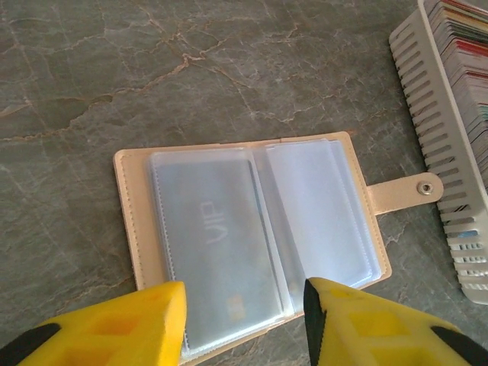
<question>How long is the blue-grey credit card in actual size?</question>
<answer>Roughly 8.6cm</answer>
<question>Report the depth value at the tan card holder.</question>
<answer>Roughly 21.5cm</answer>
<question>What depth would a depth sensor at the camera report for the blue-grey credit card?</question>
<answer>Roughly 15.1cm</answer>
